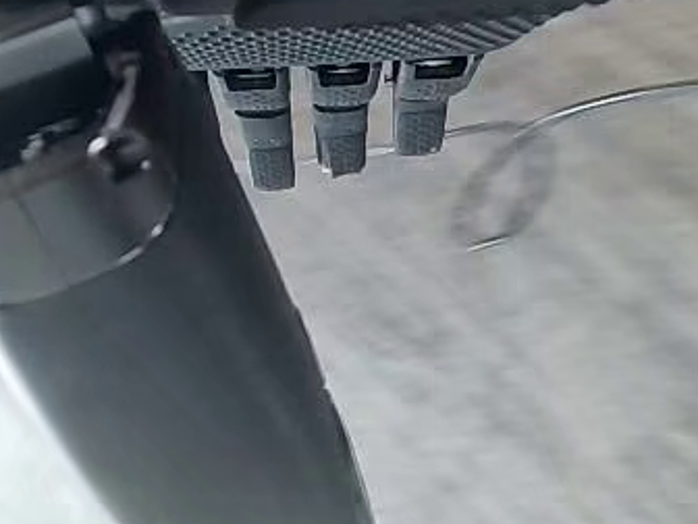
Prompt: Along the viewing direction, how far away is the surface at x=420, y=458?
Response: 31 inches or so.

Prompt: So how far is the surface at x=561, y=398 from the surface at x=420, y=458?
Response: 7 inches or so.

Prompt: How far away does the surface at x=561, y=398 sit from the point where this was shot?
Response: 27 inches from the camera.

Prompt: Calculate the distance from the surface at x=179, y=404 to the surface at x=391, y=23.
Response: They're about 2 inches apart.

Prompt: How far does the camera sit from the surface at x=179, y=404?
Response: I'd estimate 3 inches.

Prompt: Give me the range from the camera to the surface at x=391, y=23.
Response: About 3 inches.

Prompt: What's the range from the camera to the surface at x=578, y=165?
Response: Roughly 25 inches.

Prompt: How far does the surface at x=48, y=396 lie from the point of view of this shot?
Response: 3 inches or so.

